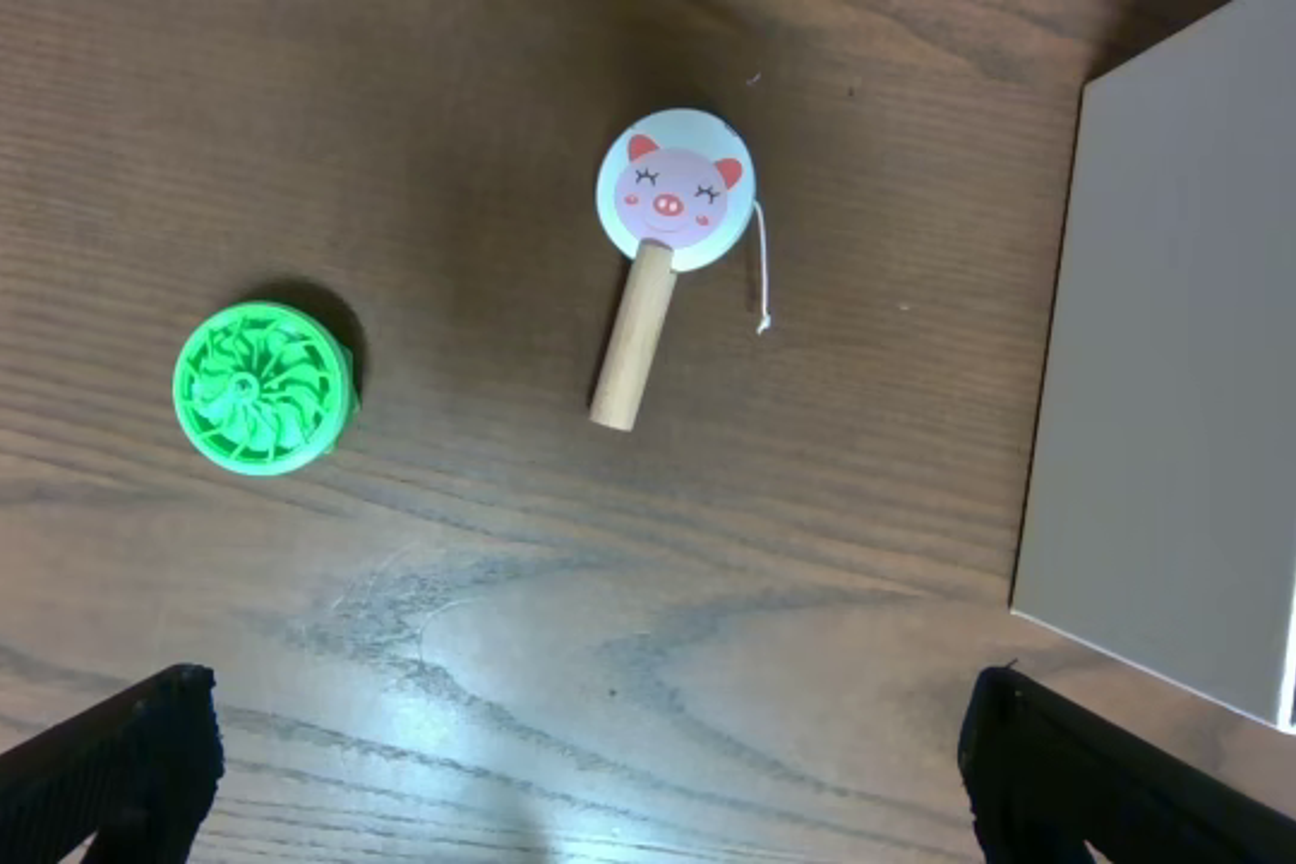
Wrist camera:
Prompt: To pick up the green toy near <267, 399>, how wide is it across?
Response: 5.2 cm

